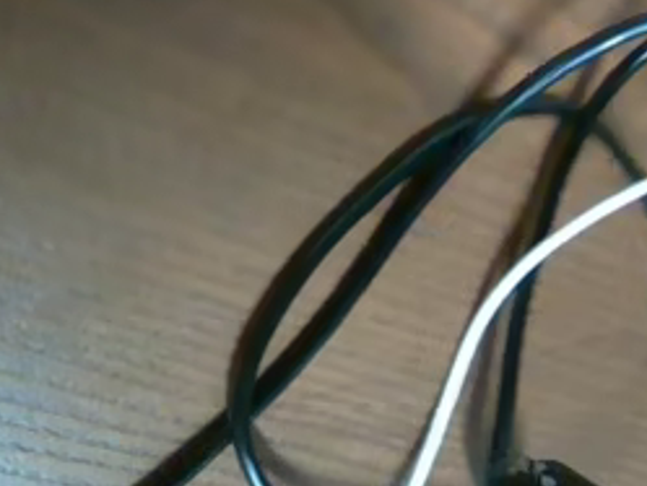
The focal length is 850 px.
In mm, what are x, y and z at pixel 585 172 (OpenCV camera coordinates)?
(64, -18, 219)

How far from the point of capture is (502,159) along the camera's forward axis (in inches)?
8.10

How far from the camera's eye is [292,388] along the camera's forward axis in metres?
0.19

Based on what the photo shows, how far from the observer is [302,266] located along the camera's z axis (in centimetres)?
18.5

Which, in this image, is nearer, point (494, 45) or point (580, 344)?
point (494, 45)

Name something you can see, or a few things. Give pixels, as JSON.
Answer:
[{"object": "black cable", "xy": [383, 243]}]

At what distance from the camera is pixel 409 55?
7.41 inches

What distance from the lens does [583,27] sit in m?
0.21

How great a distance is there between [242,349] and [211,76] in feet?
0.19

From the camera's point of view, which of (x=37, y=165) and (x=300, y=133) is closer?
(x=37, y=165)

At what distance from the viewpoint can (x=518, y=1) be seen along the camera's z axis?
0.20m

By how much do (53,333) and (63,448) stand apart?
0.080 ft

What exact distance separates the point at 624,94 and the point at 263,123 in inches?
3.87

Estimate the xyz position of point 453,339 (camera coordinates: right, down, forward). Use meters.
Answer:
(0.030, 0.023, 0.209)

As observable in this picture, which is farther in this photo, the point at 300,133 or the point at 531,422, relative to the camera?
the point at 531,422

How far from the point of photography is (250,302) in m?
0.18

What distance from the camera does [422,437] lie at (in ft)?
0.69

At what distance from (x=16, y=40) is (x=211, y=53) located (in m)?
0.04
